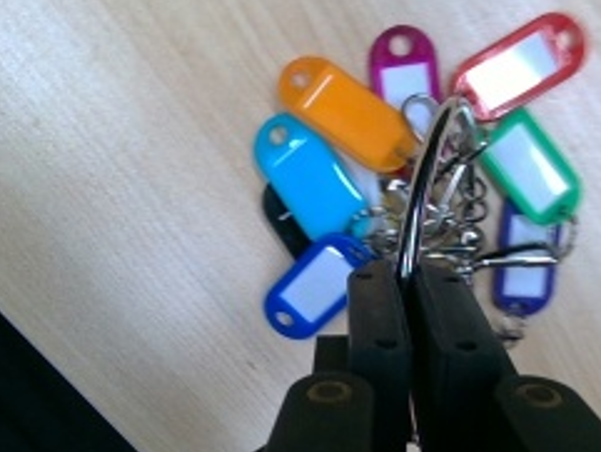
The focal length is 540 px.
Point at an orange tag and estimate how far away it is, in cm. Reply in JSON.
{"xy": [327, 98], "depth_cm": 16.9}
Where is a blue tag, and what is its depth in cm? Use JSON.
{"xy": [305, 298], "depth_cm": 18.1}
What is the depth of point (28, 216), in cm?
17.5
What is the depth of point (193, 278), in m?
0.186
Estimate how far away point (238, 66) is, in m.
0.171
